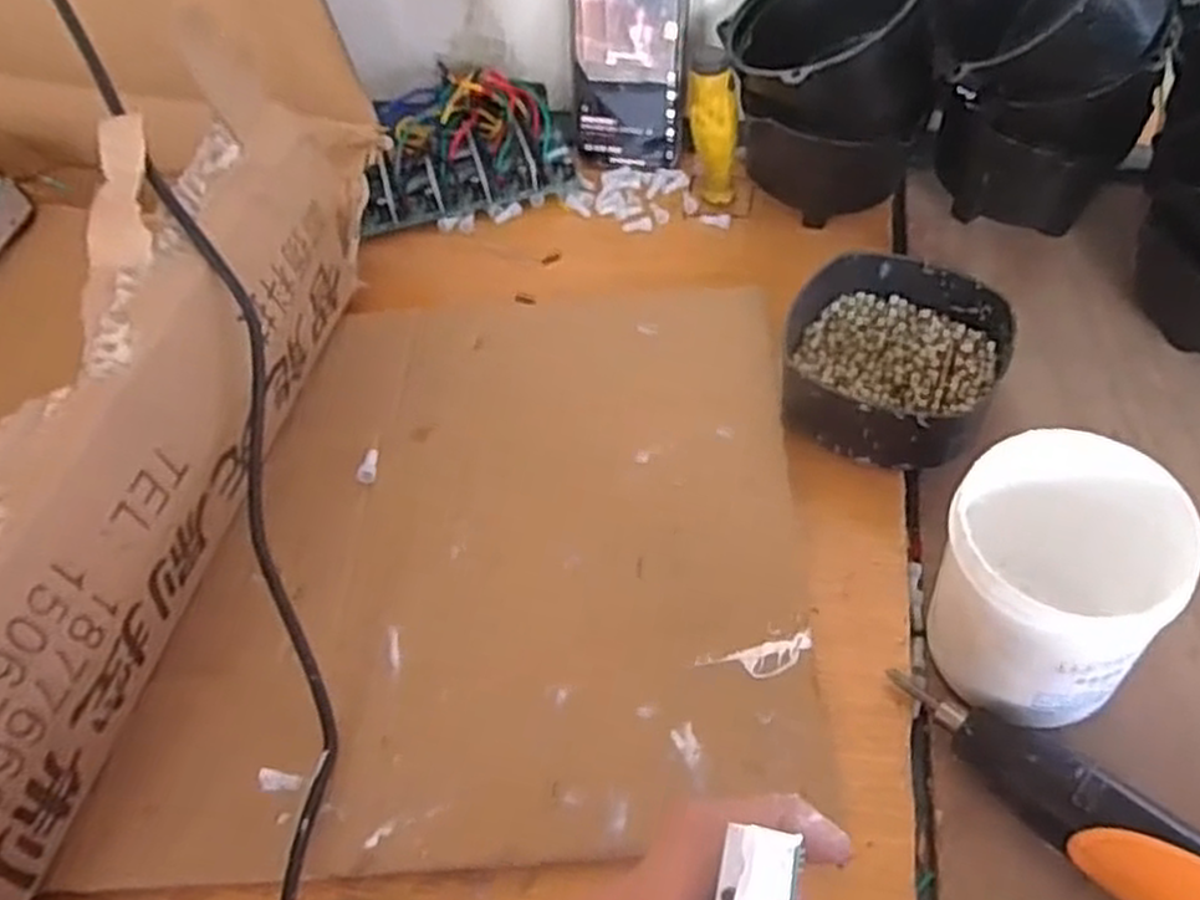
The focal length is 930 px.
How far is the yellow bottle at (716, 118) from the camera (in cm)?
61.0
